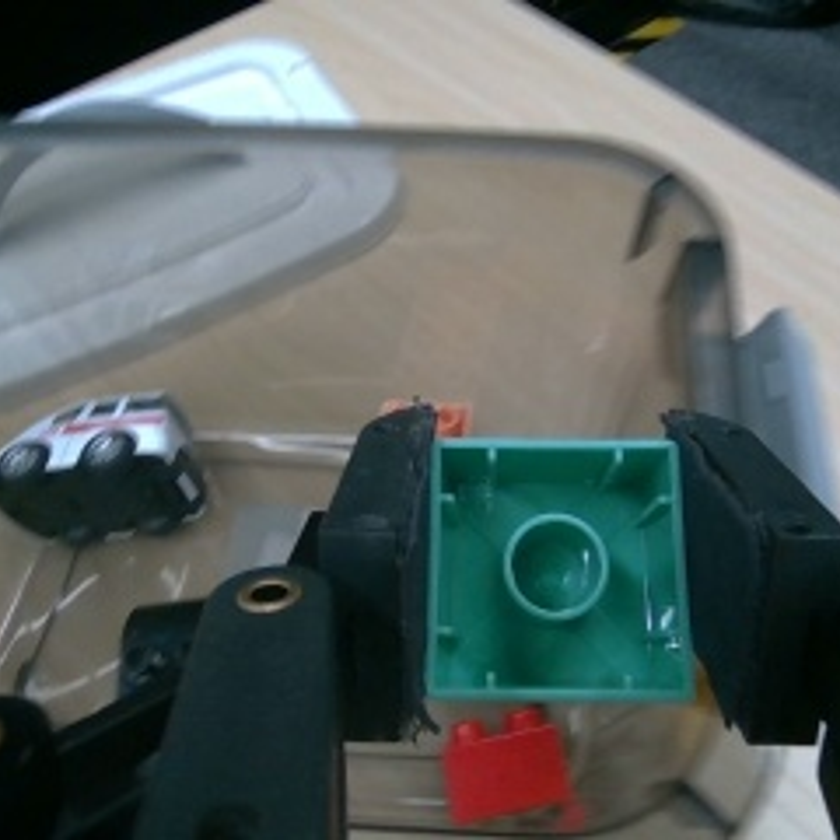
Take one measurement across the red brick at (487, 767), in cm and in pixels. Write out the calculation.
True span ≈ 3.0 cm
Edges: (446, 773), (564, 756)
Span in the image = sqrt((564 - 446)^2 + (773 - 756)^2) = 119 px
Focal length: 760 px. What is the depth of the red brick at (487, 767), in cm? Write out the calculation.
Distance from the camera = focal length * true span / span in the image = 760 * 3.0 / 119 = 19.2 cm
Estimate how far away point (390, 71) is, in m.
0.417
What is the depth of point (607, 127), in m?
0.390
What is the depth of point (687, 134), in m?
0.387
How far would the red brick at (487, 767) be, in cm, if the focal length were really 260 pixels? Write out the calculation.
Distance from the camera = focal length * true span / span in the image = 260 * 3.0 / 119 = 6.6 cm
